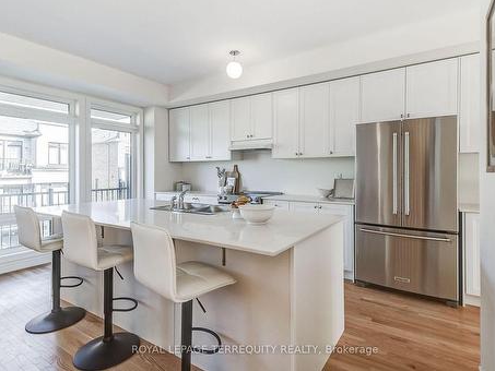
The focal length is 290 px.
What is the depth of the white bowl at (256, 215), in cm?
190.5
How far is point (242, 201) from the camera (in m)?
2.217
